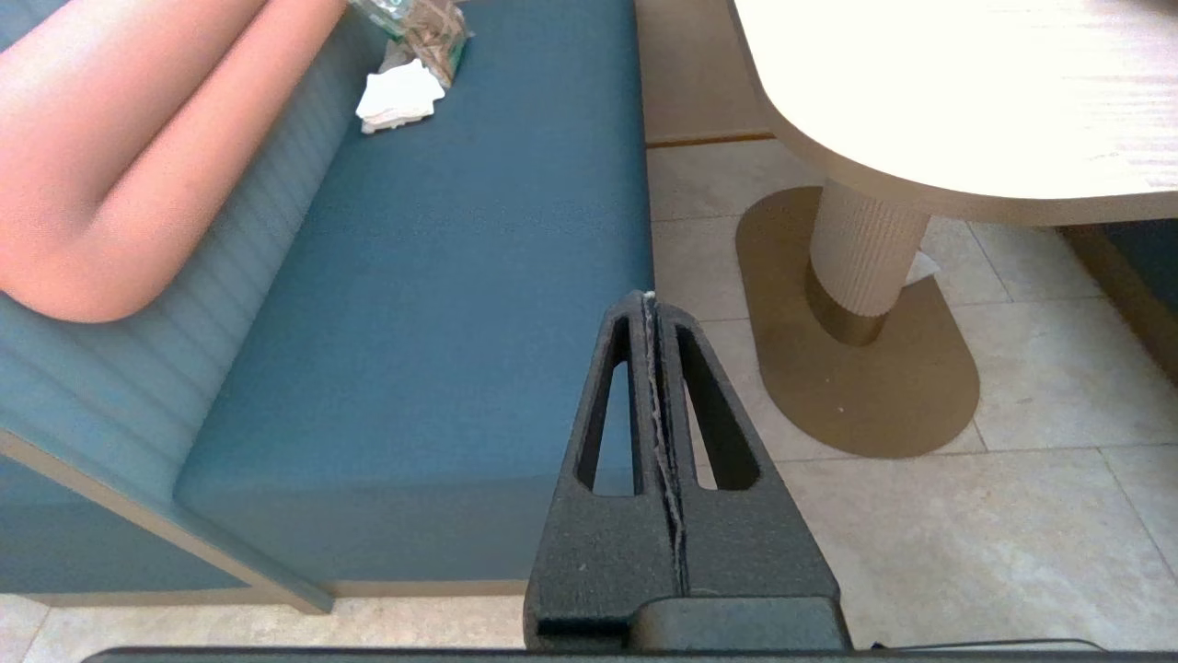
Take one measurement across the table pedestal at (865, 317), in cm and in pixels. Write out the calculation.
Real span ≈ 40.0 cm
Opposite edges: (758, 352), (940, 294)
Span in pixels = sqrt((940 - 758)^2 + (352 - 294)^2) = 191 px
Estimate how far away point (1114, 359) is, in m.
1.100
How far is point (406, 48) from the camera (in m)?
1.124
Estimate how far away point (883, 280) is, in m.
1.043
